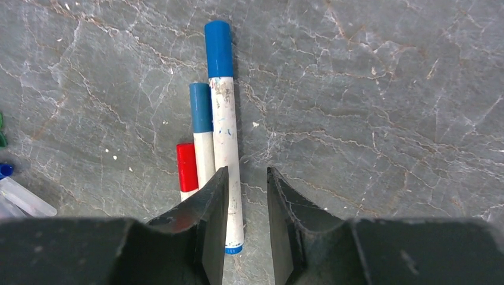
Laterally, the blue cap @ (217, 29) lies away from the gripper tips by 17mm to the left.
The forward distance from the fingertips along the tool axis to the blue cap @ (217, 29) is 62mm.
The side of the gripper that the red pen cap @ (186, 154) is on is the left.
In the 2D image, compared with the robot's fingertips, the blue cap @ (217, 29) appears higher.
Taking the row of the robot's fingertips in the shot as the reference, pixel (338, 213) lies below it.
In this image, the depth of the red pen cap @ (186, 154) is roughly 163mm.
